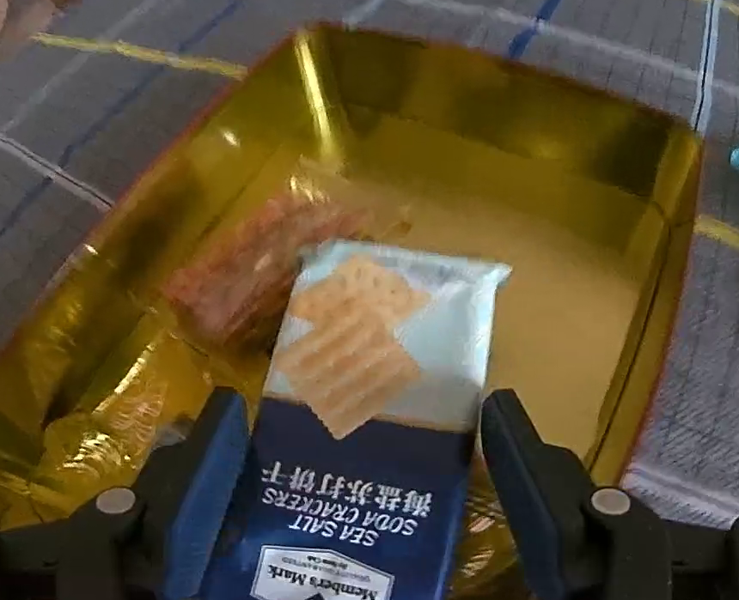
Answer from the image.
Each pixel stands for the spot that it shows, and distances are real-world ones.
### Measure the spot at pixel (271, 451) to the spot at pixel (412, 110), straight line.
16.6 cm.

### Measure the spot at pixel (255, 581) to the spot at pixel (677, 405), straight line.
14.2 cm.

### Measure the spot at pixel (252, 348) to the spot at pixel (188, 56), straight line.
23.3 cm.

